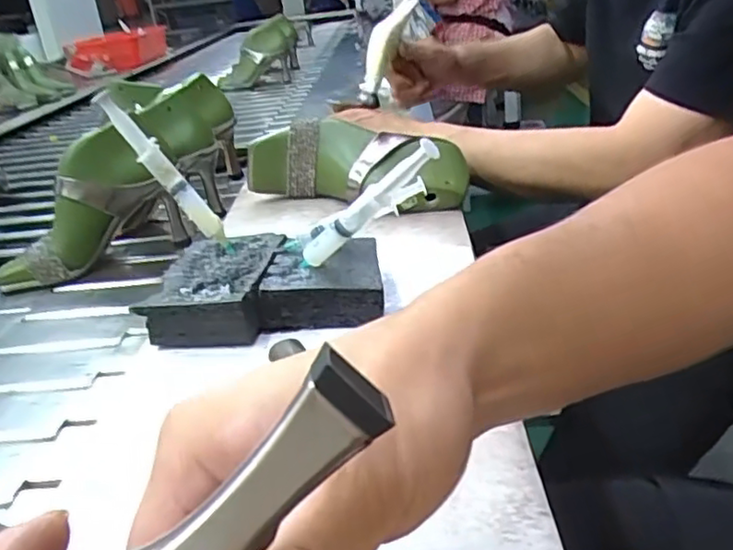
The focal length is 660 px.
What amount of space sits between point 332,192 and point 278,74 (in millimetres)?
1498

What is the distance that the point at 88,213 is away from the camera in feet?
2.333

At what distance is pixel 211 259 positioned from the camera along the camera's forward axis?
532 mm

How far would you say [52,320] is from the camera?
663 mm

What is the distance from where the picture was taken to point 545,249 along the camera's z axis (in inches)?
9.91

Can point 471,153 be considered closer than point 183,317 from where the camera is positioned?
No

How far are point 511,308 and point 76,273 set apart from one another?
62.0 cm

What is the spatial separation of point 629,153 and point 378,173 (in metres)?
0.252

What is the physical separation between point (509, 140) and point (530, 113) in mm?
2061

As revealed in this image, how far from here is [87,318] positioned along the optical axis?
2.153 ft

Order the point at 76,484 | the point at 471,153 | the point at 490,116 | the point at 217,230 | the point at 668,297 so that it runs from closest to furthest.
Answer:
the point at 668,297, the point at 76,484, the point at 217,230, the point at 471,153, the point at 490,116

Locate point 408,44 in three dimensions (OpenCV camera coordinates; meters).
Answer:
(0.052, -0.284, 0.814)

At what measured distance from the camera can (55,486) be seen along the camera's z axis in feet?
1.436

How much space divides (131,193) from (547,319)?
61.6 cm

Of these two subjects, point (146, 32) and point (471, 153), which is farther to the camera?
point (146, 32)

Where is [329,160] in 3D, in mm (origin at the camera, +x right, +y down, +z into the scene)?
(-40, -126, 724)

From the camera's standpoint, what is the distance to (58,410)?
1.680 ft

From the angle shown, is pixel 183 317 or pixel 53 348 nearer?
pixel 183 317

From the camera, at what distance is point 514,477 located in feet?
1.067

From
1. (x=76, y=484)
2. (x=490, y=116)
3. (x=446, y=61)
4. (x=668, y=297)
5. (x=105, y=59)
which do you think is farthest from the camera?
(x=490, y=116)

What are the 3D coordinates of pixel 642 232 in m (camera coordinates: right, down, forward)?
(0.112, -0.017, 0.268)

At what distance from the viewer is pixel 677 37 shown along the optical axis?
65.8cm

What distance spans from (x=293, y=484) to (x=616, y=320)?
0.541 ft
